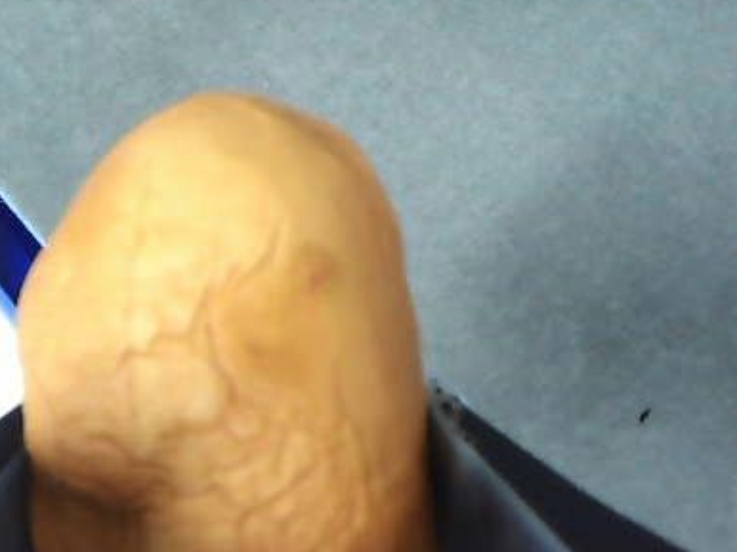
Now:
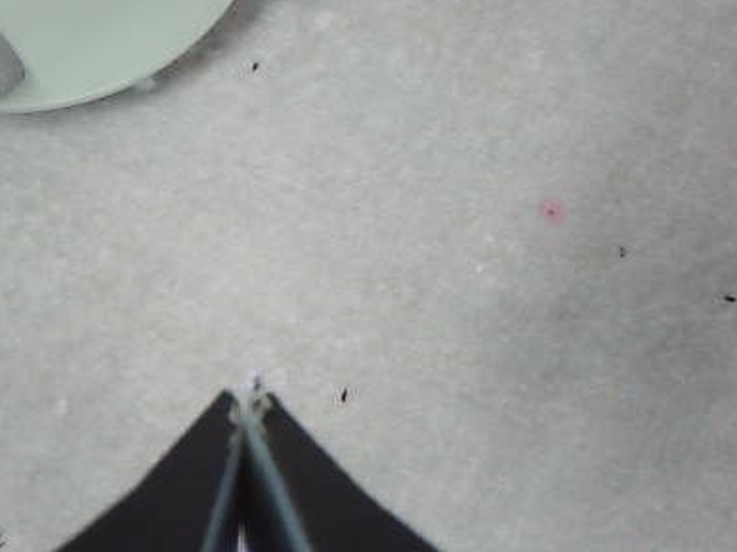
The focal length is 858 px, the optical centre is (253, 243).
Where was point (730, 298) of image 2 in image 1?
out of view
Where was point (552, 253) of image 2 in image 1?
out of view
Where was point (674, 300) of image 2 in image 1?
out of view
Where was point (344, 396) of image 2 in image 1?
[644, 416]
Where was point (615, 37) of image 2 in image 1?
out of view
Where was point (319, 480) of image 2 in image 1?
on the gripper
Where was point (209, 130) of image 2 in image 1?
[603, 42]
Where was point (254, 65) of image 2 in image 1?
out of view
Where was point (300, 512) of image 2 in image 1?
on the gripper
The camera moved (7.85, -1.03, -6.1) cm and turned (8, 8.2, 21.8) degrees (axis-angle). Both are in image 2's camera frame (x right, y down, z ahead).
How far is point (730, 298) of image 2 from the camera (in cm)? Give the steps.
In image 1: out of view, so can't triangulate
Estimated depth ≈ 40.6 cm
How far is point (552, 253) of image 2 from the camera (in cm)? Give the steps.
In image 1: out of view, so can't triangulate
Estimated depth ≈ 40.8 cm
